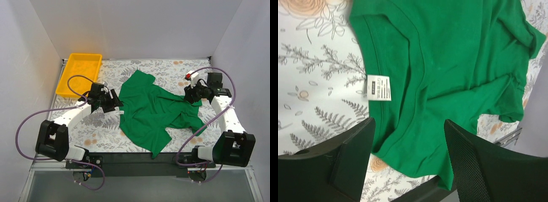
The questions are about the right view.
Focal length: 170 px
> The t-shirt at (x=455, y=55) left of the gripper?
no
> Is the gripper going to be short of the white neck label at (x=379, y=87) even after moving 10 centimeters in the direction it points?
no
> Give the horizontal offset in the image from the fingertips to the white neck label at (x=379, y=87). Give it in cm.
left: 3.6 centimeters
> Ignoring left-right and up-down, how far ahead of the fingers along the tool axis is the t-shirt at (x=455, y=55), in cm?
13.1 centimeters
